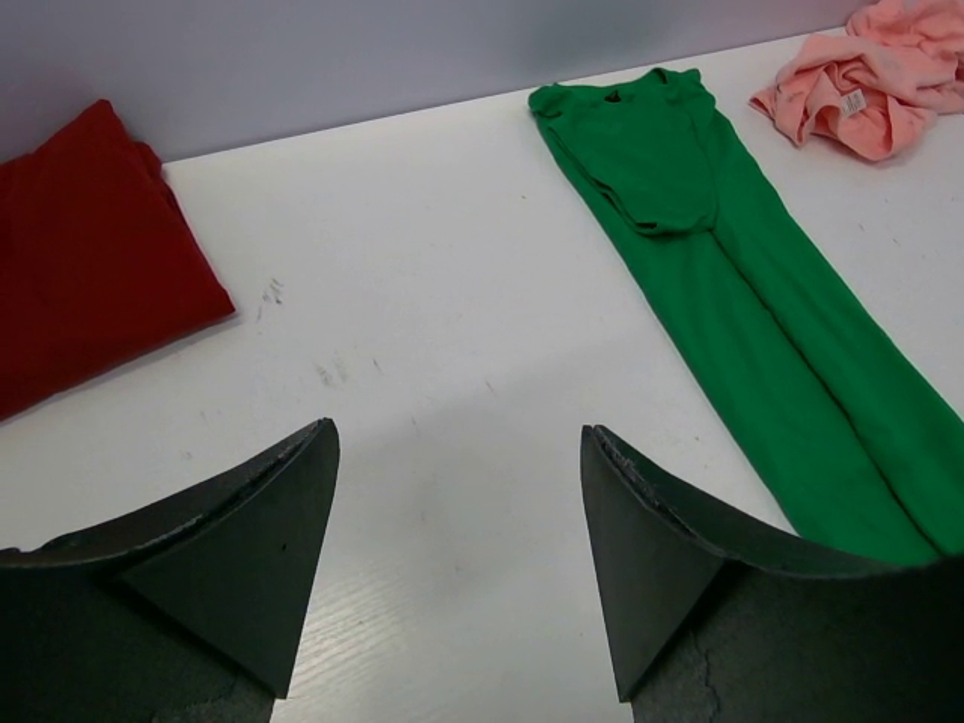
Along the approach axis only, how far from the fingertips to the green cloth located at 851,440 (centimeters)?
~16.5 cm

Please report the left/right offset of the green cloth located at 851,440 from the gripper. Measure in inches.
right: 11.5 in

